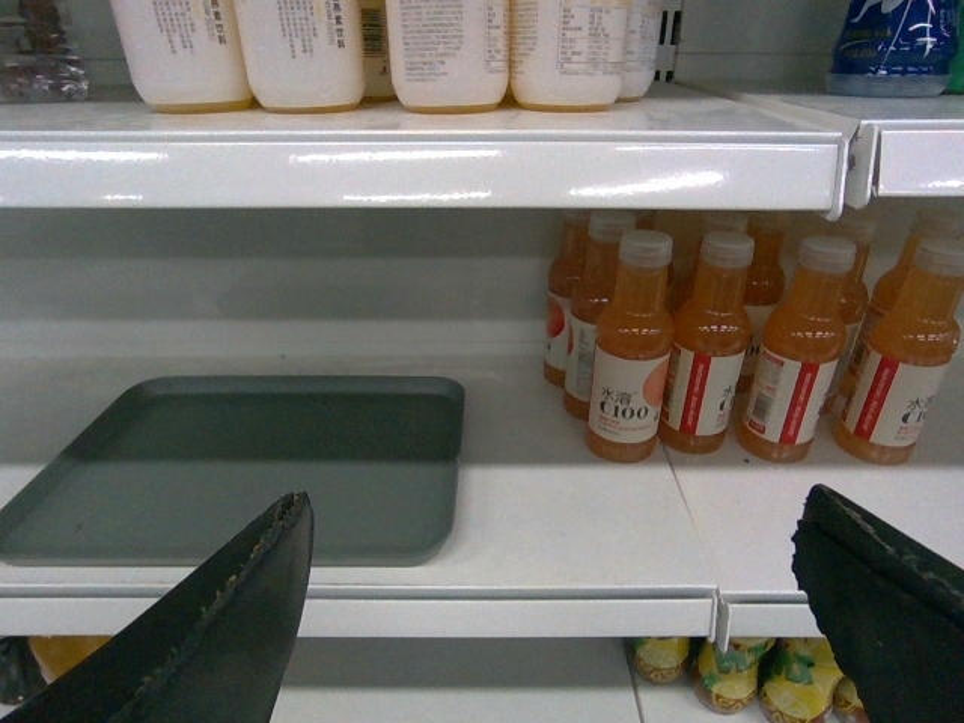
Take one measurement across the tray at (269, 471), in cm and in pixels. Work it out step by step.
Physical size ≈ 34.4 cm
Edges: (42, 471), (457, 471)
Size in the image = 457 - 42 = 415 px
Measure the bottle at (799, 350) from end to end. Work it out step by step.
Physical size ≈ 19.6 cm
Edges: (771, 460), (830, 236)
Size in the image = √((830 - 771)² + (460 - 236)²) = 232 px
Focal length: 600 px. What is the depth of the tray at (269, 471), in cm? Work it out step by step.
Depth = focal length · physical size / size in the image = 600 · 34.4 / 415 = 49.7 cm
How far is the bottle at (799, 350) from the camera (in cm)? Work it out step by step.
Depth = focal length · physical size / size in the image = 600 · 19.6 / 232 = 50.7 cm
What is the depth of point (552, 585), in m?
0.408
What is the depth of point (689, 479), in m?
0.512
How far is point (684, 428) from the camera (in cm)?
53.5
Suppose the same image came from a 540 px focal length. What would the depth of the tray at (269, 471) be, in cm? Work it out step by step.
Depth = focal length · physical size / size in the image = 540 · 34.4 / 415 = 44.8 cm
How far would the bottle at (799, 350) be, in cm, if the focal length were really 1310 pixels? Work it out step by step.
Depth = focal length · physical size / size in the image = 1310 · 19.6 / 232 = 110.7 cm
